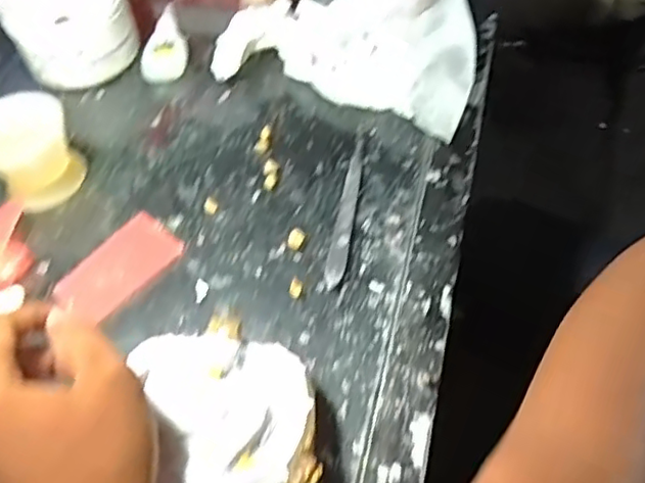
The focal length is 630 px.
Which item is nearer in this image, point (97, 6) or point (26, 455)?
point (26, 455)

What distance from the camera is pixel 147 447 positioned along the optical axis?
28.1cm

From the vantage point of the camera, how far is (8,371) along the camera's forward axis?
0.275 meters

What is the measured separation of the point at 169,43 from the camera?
20.34 inches

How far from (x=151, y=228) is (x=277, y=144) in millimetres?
114

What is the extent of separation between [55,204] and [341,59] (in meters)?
0.244

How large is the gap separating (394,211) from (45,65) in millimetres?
301

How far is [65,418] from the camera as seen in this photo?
267 mm

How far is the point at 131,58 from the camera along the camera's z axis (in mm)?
515

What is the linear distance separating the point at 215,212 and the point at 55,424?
0.198 m

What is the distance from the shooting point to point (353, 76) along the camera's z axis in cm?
49.4

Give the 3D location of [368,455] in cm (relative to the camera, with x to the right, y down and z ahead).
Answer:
(2.5, 11.4, 34.1)

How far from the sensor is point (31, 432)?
0.263m

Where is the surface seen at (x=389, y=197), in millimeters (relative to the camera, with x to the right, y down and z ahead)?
(47, -31, 435)

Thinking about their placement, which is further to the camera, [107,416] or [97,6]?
[97,6]

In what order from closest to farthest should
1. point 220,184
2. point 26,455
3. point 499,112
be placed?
point 26,455, point 220,184, point 499,112

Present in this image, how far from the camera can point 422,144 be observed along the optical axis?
460 mm

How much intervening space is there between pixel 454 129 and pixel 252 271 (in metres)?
0.185

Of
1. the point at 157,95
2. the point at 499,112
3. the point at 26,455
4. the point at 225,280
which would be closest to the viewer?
the point at 26,455

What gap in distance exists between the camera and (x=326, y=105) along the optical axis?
48.9cm

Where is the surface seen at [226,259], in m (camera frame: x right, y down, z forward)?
(-0.063, 0.012, 0.416)

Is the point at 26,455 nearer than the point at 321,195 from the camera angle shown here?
Yes

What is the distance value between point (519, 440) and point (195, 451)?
0.163 m
